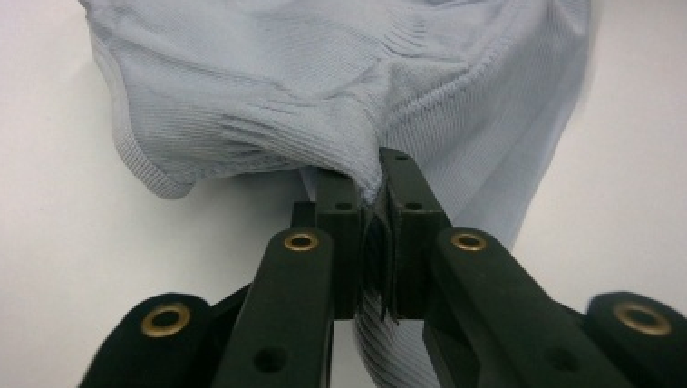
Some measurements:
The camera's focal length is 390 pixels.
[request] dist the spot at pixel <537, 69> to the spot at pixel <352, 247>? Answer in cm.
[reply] 13.6 cm
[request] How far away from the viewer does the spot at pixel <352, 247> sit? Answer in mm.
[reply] 84 mm
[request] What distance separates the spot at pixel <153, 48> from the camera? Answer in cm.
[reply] 13.5 cm
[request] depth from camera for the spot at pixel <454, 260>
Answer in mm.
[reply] 70 mm
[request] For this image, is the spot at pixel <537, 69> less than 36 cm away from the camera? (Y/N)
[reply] Y
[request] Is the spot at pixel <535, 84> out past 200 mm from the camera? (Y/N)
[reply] N
